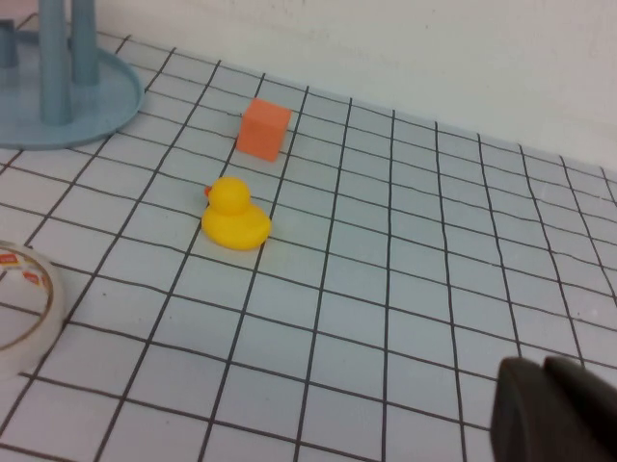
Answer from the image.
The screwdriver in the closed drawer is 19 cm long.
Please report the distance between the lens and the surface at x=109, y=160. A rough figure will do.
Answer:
From where the picture was taken, the surface at x=109, y=160 is about 45 centimeters away.
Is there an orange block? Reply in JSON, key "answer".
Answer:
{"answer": "yes"}
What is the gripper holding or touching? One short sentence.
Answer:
The gripper doesn't appear to be holding or touching any object.
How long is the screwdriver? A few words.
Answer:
19 cm long
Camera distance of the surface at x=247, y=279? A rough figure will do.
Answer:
The z-distance from the camera to the surface at x=247, y=279 is 39 centimeters.
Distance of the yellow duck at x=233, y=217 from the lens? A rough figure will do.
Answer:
The yellow duck at x=233, y=217 lies at roughly 40 centimeters from the camera.
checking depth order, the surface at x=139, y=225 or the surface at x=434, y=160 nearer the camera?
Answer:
Measured from the camera, the closer of the surface at x=139, y=225 and the surface at x=434, y=160 is the surface at x=139, y=225.
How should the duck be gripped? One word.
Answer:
Gently
